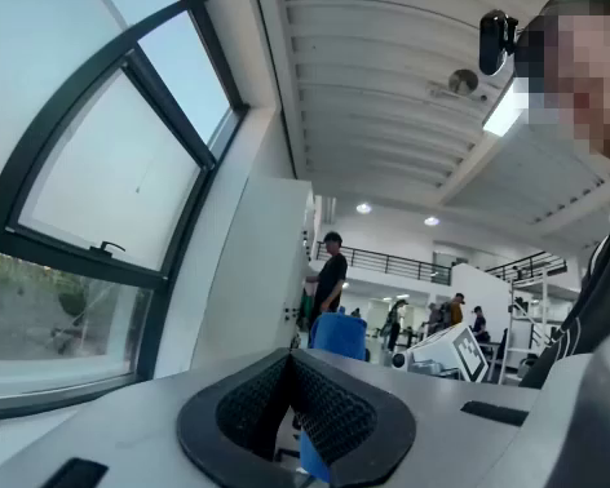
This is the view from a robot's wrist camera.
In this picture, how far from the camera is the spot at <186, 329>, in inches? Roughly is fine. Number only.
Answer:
37
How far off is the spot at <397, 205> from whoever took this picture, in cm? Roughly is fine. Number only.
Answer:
280
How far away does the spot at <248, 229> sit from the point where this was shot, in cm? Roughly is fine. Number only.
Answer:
110
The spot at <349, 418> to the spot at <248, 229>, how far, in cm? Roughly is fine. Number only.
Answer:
111
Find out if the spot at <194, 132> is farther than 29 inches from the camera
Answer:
Yes.
